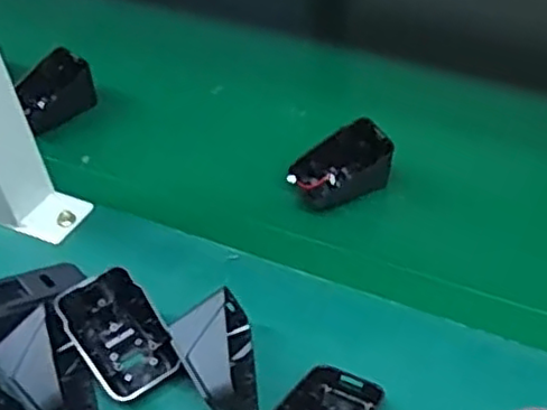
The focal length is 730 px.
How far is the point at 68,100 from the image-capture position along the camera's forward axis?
0.624m

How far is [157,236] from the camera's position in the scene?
0.516 metres

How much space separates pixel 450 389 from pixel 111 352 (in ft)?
0.663

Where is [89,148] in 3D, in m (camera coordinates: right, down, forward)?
(-0.149, -0.046, 0.611)

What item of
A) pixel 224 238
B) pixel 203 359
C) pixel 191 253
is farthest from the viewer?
pixel 224 238

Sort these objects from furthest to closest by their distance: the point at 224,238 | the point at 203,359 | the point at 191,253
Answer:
the point at 224,238 → the point at 191,253 → the point at 203,359

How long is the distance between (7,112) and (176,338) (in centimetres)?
19.3

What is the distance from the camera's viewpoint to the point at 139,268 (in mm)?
509

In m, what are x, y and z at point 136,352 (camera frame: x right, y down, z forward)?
(-0.083, 0.090, 0.448)

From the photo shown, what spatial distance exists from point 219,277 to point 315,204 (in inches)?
3.33

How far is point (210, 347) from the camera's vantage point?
39.7cm

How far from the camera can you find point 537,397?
39.3 centimetres

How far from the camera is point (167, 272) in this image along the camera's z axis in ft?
1.657

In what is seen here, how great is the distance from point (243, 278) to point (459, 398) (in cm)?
16.2

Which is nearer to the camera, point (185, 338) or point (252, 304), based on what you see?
point (185, 338)

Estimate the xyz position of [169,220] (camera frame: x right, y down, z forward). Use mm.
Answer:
(-86, 13, 620)

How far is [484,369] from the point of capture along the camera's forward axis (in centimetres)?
41.0

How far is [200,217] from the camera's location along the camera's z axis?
62.7 cm

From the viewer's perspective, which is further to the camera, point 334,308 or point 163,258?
point 163,258

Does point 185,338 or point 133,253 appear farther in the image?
point 133,253

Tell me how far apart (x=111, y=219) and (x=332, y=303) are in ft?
0.575

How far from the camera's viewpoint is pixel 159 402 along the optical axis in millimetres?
418

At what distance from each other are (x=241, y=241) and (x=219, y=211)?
0.032 metres
